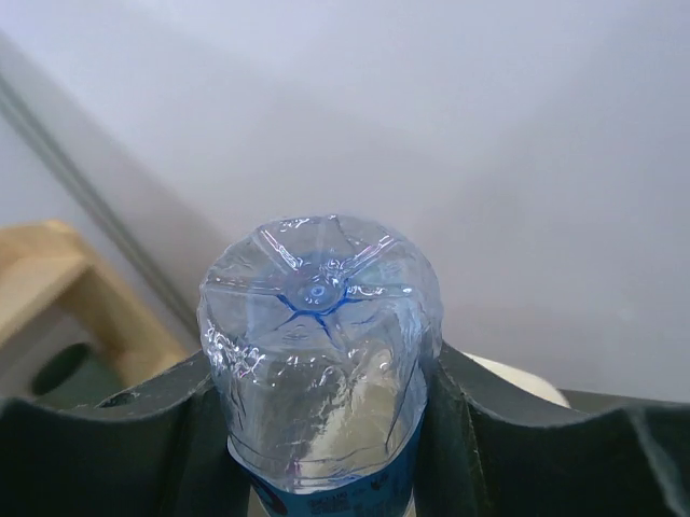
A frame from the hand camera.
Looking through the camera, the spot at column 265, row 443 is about 0.082 m away.
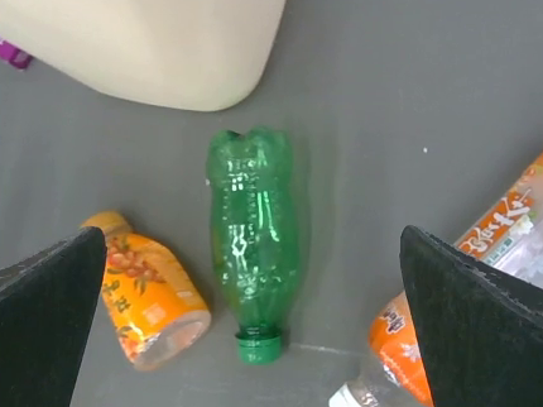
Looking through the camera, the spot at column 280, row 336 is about 0.347 m away.
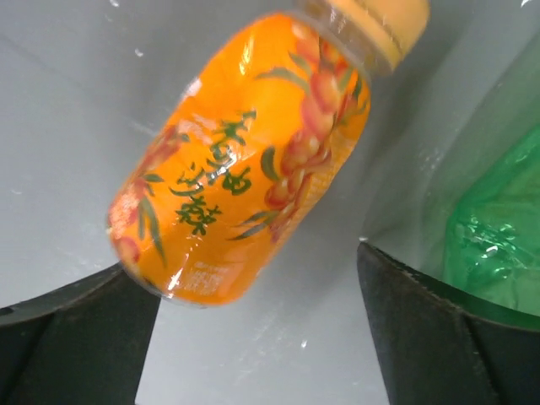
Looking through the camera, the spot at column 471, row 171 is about 0.133 m away.
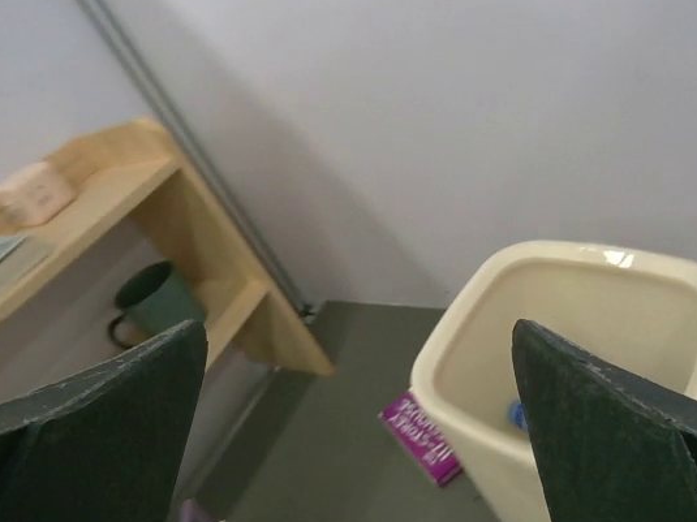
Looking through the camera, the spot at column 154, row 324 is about 0.679 m away.
